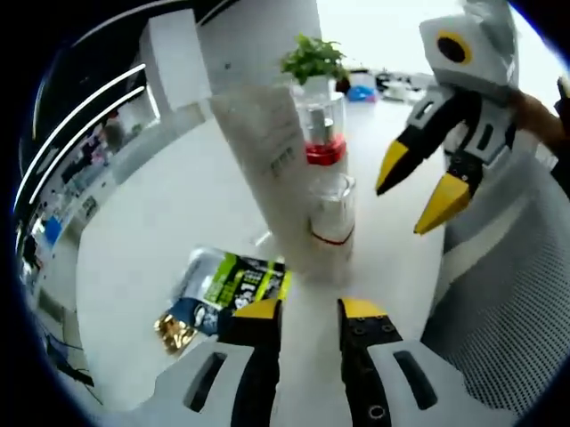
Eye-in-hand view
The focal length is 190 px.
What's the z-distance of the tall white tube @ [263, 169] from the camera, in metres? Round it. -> Looks like 0.09 m.
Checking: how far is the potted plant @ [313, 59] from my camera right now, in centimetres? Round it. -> Somewhere near 65 cm.
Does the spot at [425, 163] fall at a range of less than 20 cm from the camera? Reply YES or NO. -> NO
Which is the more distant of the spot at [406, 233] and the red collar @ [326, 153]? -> My answer is the spot at [406, 233].
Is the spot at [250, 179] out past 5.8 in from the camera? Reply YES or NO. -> NO
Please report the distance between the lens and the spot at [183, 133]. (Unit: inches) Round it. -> Somewhere near 54 in.
